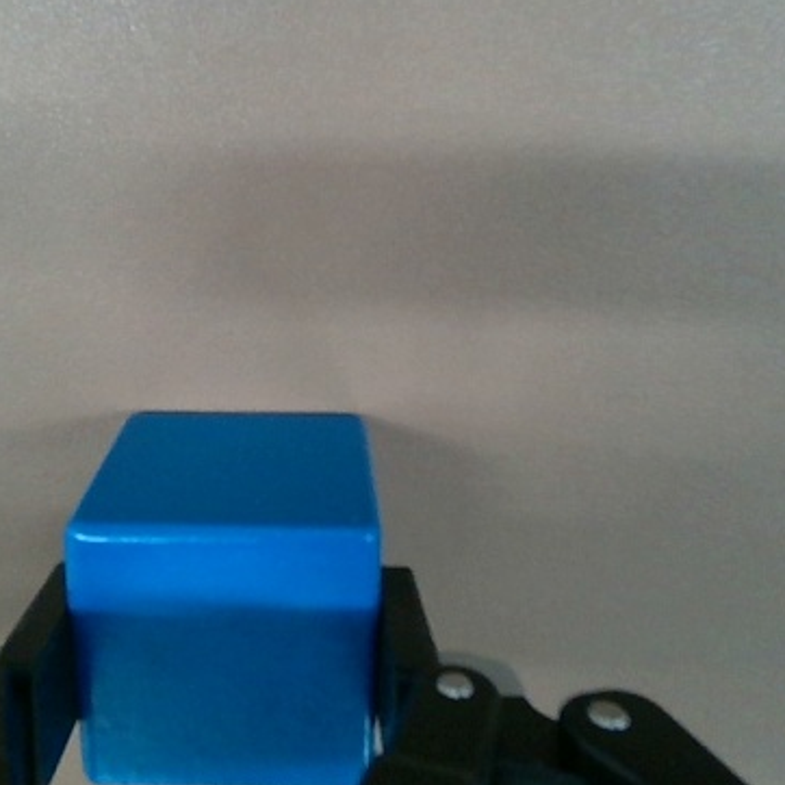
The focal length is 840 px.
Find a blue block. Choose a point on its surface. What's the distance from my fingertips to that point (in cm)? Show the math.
Where the fingertips would meet: pixel (240, 612), depth ≈ 16.4 cm
Blue block: pixel (226, 536), depth ≈ 13.4 cm
Ahead = object depth − fingertip depth = 13.4 − 16.4 = -3.0 cm
Right of the fingertips ≈ 0.0 cm
Down from the fingertips ≈ -2.3 cm
Total distance = √(ahead² + right² + down²) = √((-3.0)² + 0.0² + (-2.3)²) = 3.8 cm
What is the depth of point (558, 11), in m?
0.15
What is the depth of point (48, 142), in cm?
16.0
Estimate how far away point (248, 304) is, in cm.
16.8
